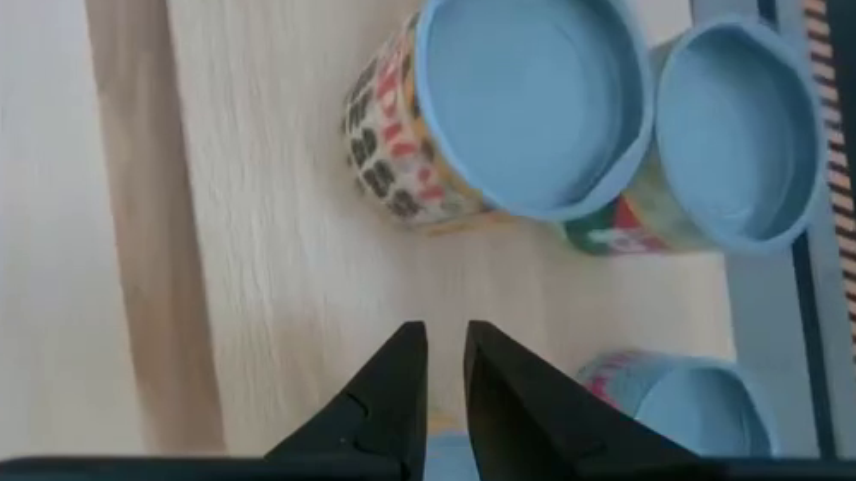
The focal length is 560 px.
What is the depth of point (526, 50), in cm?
13.2
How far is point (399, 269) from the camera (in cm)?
16.7
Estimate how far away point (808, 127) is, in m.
0.162
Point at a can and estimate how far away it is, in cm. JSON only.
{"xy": [719, 195], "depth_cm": 15.0}
